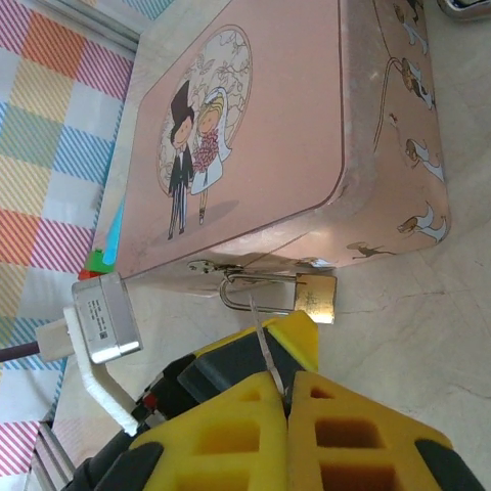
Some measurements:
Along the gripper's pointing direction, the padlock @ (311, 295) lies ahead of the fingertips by 145 millimetres.
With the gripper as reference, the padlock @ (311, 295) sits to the right.
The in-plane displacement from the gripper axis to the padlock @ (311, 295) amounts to 17 millimetres to the right and 66 millimetres down.
